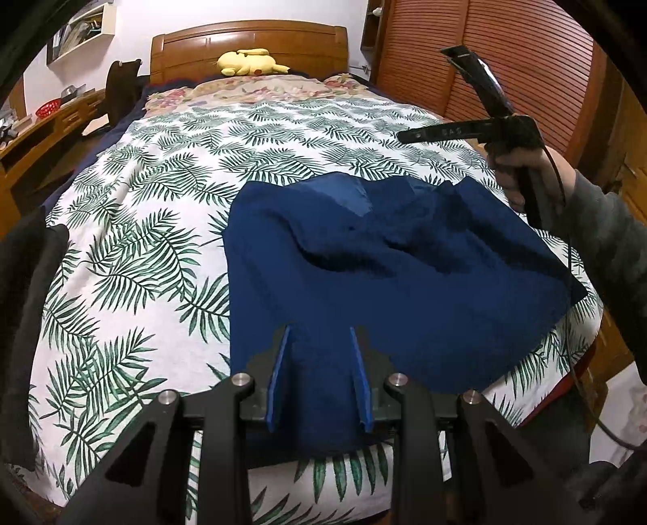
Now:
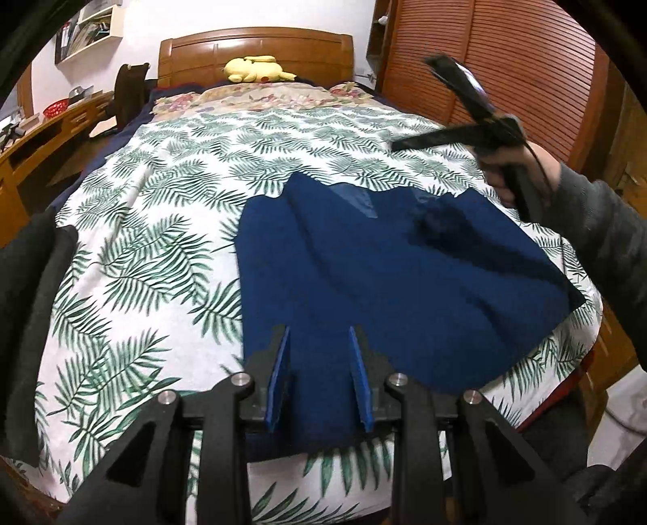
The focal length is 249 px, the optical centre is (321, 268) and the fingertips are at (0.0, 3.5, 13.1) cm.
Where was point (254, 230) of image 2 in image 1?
[243, 223]
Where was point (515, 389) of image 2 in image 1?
[517, 386]
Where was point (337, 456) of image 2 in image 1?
[330, 462]
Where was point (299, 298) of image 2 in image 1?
[286, 293]
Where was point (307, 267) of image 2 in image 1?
[295, 259]
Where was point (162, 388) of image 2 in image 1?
[148, 389]
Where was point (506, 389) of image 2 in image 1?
[508, 386]
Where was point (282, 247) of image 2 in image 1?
[269, 239]
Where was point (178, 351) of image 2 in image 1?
[164, 350]
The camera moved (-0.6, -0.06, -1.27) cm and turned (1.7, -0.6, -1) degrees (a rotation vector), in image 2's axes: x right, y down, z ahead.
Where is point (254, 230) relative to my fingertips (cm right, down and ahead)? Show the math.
In image 1: (243, 223)
Lens distortion: small
Without the rotation = (243, 223) rotated by (-1.7, 0.6, 1) degrees = (247, 229)
Parallax in x = 247 - 254 = -7 px, too small to triangulate
Estimated depth ≈ 24.8 cm
Right of the camera ≈ -7.0 cm
Down from the camera ≈ -3.8 cm
From the fingertips = (right, down, depth) - fingertips = (-7.0, -3.8, 24.8) - (0.0, 3.5, 13.1) = (-7.0, -7.3, 11.7) cm
Between the fingers? no
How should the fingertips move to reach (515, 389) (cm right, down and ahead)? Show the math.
In image 1: (517, 386)
Lens distortion: too large to triangulate
Estimated depth ≈ 17.7 cm
Right of the camera ≈ 20.4 cm
Down from the camera ≈ 12.8 cm
From the fingertips = (right, down, depth) - fingertips = (20.4, 12.8, 17.7) - (0.0, 3.5, 13.1) = (20.4, 9.3, 4.6) cm
Between the fingers? no
